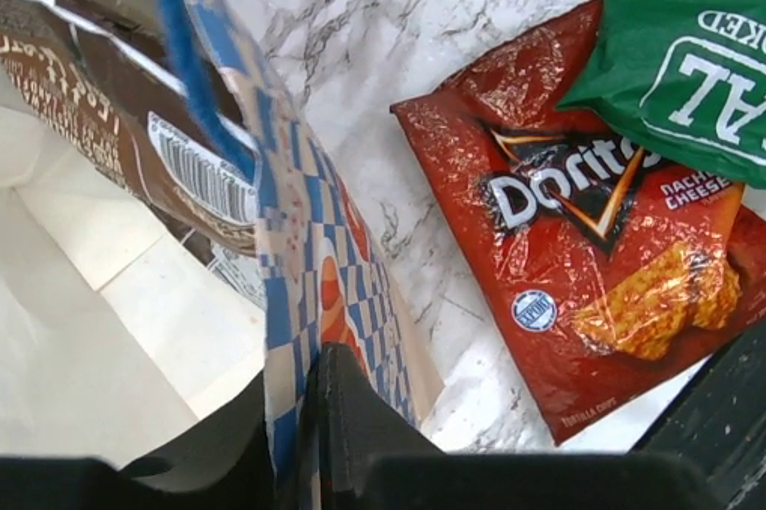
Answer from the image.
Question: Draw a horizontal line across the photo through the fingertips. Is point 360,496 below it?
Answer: Yes.

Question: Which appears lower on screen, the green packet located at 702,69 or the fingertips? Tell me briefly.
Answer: In the photo, the fingertips appear lower than the green packet located at 702,69.

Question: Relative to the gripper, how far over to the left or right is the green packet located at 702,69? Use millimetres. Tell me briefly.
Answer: It's 195 mm right.

